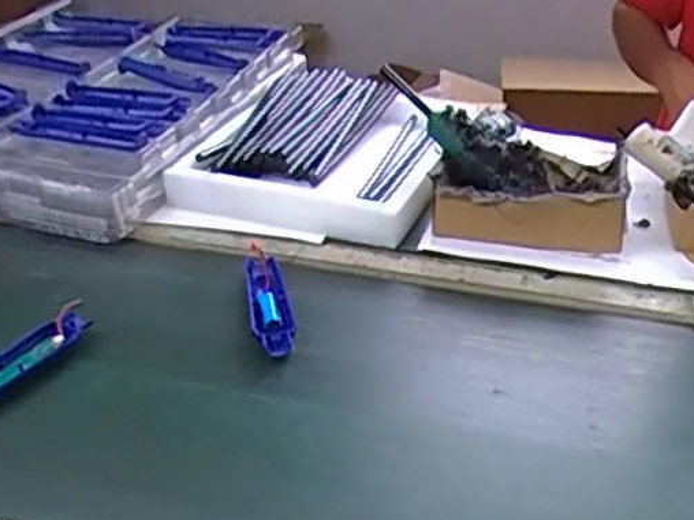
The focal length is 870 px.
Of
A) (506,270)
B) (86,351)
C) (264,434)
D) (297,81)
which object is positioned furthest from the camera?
(297,81)

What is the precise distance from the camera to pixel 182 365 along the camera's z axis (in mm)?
804

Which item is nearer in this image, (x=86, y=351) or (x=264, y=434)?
(x=264, y=434)

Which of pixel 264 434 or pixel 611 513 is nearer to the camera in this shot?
pixel 611 513

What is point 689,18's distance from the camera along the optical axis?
1260 millimetres

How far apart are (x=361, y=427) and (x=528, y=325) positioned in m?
0.24

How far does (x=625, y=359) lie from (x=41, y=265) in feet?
2.01

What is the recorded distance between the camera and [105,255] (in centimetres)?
96.6

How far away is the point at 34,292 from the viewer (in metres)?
0.91

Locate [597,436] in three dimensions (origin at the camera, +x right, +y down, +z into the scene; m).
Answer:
(0.202, 0.142, 0.695)

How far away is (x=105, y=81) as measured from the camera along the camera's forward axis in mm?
1238

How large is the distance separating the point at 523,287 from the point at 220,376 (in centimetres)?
32.3

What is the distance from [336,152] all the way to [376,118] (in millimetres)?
105

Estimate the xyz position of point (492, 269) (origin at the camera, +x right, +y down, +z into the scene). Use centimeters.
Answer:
(15.2, 1.0, 90.5)

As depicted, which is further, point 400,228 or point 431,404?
point 400,228

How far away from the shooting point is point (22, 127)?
1057 mm

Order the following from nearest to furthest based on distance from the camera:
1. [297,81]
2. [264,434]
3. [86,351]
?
[264,434] < [86,351] < [297,81]

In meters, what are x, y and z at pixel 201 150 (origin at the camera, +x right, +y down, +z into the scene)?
(-0.175, -0.132, 1.058)

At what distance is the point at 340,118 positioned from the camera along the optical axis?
116.4cm

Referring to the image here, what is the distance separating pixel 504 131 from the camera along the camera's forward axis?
3.433ft

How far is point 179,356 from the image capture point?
812 millimetres

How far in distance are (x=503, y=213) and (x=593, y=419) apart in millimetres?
273

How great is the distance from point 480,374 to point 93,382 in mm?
342
